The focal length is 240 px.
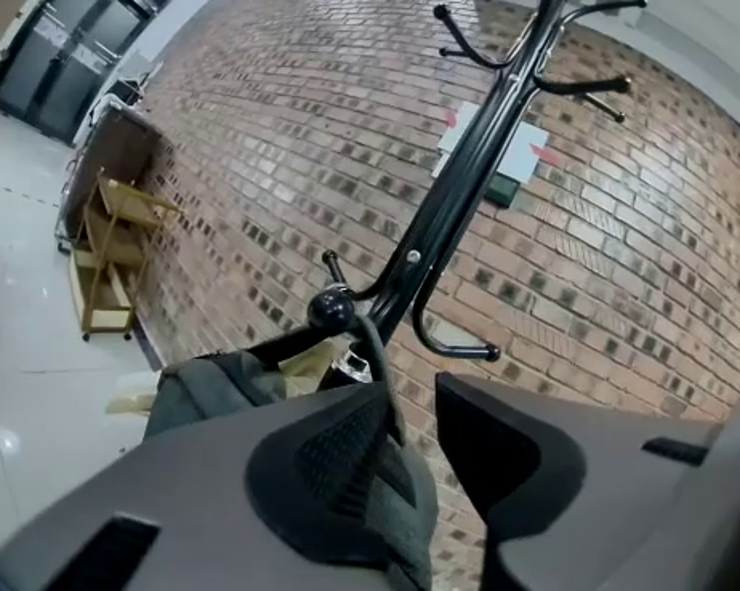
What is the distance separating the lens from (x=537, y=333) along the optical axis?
0.524 m

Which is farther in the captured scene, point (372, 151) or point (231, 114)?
point (231, 114)

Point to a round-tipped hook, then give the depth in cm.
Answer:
(330,309), 10.9 cm

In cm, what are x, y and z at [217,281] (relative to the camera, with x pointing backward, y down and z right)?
(-91.0, -4.4, -61.2)

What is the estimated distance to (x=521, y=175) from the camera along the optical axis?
0.537 meters

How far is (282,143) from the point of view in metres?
0.845

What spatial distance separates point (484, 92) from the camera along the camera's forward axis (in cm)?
57.5

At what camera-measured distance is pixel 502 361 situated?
0.554m

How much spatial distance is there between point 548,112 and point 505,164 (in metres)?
0.271

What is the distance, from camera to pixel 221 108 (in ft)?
3.468

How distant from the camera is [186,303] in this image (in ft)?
3.216

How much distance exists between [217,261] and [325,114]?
0.724 metres

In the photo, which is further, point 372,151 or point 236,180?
point 236,180

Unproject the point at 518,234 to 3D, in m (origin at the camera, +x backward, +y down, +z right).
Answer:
(-0.545, -0.155, 0.387)

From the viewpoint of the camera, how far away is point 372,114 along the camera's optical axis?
714 mm

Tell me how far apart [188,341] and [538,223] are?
1.377m

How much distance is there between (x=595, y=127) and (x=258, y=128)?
4.350ft

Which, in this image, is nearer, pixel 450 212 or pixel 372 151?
pixel 450 212
